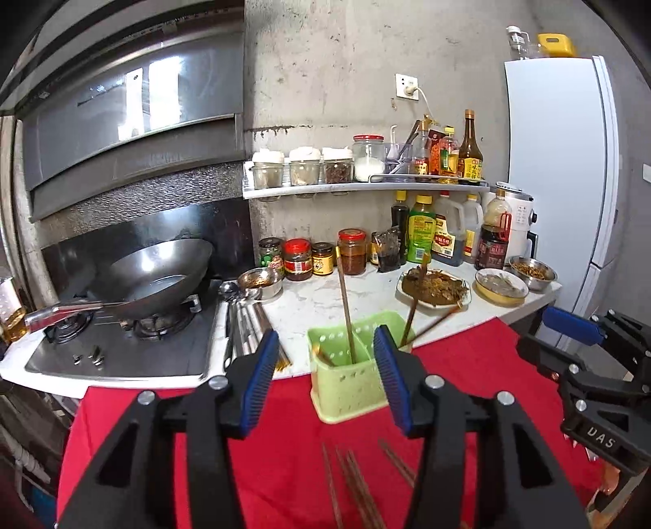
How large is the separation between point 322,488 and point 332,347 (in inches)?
8.47

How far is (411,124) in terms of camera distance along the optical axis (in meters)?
0.69

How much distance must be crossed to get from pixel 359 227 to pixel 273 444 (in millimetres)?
683

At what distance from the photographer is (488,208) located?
2.340 feet

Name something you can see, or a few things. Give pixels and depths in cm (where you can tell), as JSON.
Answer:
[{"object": "fridge", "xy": [570, 183]}, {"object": "green plastic utensil basket", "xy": [349, 376], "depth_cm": 29.5}, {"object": "wok", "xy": [156, 280], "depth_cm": 60.7}, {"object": "red cloth", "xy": [265, 460], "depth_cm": 27.5}]

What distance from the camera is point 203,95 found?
0.47m

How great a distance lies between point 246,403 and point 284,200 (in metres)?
0.70

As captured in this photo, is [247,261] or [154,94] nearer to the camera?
[154,94]

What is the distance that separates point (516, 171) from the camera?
2.594 feet

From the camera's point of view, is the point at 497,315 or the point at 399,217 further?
the point at 399,217

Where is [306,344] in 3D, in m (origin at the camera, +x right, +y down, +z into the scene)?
(-0.039, 0.148, 0.513)

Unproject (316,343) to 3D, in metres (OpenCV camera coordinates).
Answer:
(-0.012, 0.100, 0.353)

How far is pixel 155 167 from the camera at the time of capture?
0.54m

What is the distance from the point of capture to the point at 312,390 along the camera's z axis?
1.274 feet

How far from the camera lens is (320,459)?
0.28m

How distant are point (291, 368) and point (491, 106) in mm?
1199

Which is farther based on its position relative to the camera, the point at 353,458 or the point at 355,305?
the point at 355,305

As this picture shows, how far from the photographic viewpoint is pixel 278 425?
33.1 centimetres
